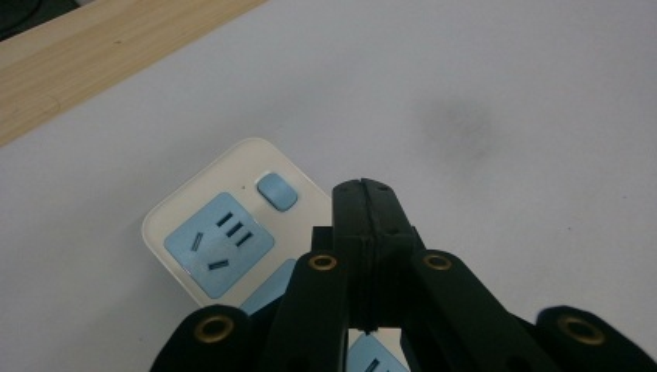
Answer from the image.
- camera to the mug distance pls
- not visible
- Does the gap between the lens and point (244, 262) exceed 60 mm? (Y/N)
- Y
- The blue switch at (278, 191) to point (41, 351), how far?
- about 123 mm
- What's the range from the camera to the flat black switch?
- not in this picture
